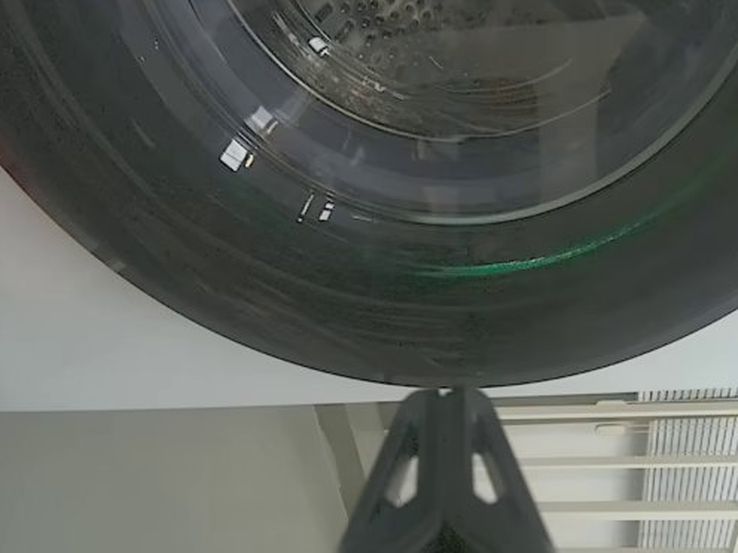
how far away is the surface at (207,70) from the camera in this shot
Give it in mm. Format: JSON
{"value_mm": 381}
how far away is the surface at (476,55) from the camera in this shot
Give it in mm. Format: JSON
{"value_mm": 366}
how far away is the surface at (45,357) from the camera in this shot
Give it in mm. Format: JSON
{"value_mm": 502}
